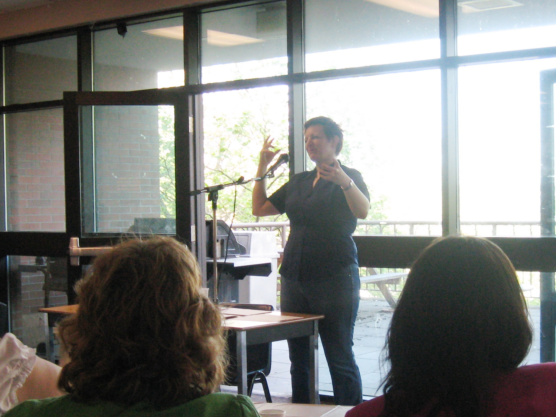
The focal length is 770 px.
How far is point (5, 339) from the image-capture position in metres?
1.63

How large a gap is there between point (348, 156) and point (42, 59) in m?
2.99

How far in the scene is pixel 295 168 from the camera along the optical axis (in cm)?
496

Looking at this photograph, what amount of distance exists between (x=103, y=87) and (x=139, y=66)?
38 cm

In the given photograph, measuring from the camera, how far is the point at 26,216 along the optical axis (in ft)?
21.4

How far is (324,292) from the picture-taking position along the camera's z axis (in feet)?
12.4

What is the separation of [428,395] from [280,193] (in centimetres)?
305

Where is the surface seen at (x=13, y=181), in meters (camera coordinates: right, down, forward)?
(-2.23, -0.22, 6.63)

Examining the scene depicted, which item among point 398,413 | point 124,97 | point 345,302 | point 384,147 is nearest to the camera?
point 398,413

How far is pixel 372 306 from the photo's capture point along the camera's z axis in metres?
4.89

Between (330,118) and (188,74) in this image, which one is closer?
(330,118)

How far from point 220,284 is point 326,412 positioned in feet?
13.3

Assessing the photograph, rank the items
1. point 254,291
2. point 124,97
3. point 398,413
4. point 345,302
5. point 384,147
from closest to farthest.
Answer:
1. point 398,413
2. point 345,302
3. point 384,147
4. point 124,97
5. point 254,291

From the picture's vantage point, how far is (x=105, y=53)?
601cm

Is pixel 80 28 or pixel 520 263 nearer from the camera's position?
pixel 520 263

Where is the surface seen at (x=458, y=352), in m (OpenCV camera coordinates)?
(0.27, 0.21, 1.13)

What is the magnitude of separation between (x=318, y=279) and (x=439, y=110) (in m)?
1.37

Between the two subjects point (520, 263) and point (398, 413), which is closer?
point (398, 413)

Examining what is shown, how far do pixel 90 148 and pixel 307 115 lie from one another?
1.74 metres

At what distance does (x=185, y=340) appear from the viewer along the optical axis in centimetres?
121

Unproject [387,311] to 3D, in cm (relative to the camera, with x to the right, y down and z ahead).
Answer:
(62, 59, 433)

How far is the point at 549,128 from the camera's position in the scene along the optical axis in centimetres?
417

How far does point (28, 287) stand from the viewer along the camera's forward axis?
6.53 metres
